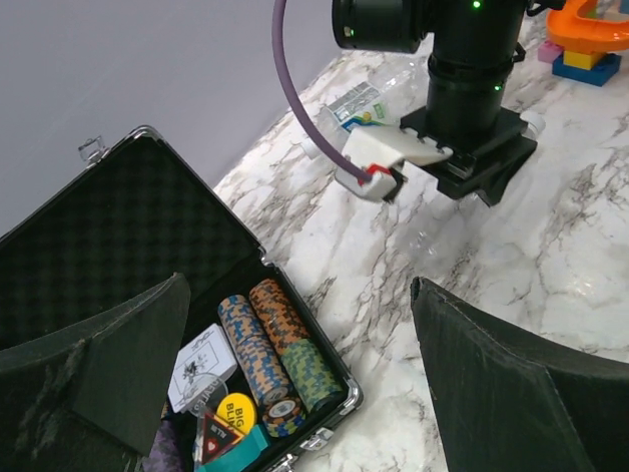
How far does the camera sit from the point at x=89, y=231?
The point at x=89, y=231 sits about 41.6 cm away.

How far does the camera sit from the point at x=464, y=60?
The point at x=464, y=60 sits about 26.9 cm away.

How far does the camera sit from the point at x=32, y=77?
The point at x=32, y=77 sits about 47.8 cm away.

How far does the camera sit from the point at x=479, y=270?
The point at x=479, y=270 sits about 40.7 cm away.

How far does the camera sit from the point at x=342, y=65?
The point at x=342, y=65 sits about 73.0 cm away.

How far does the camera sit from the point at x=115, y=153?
The point at x=115, y=153 sits about 38.5 cm away.

